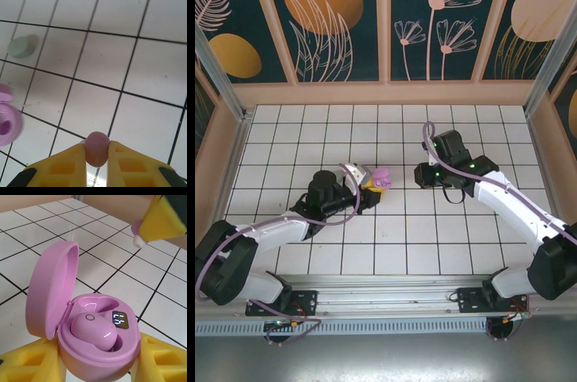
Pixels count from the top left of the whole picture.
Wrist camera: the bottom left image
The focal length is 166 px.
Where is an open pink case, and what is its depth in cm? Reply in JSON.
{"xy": [51, 289], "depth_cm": 5.6}
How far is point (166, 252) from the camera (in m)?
0.531
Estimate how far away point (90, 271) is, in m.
0.383
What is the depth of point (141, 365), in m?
0.065
